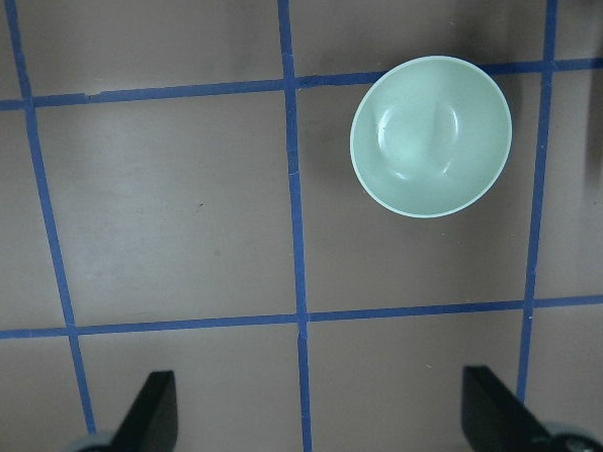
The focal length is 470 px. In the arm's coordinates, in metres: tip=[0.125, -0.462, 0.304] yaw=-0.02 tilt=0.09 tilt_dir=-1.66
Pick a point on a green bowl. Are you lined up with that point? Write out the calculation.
Green bowl: pixel (431, 127)
Where the gripper would land: (295, 206)
Gap right in the picture ≈ 0.128 m
Gap up in the picture ≈ 0.075 m
Picture right, in the arm's axes = (cos(yaw), sin(yaw)) = (cos(-0.02), sin(-0.02)) = (1.000, -0.020)
Picture up, in the arm's axes = (-sin(yaw), cos(yaw)) = (0.020, 1.000)
Move = gap right × picture right + gap up × picture up = 0.128 × (1.000, -0.020) + 0.075 × (0.020, 1.000) = (0.130, 0.072) m
Goal = tip + move = (0.125, -0.462) + (0.130, 0.072) = (0.255, -0.390) m
Distance to move = √(0.130² + 0.072²) = 0.149 m
Lined up (within 0.02 m)? 0.149 ≥ 0.02, so no
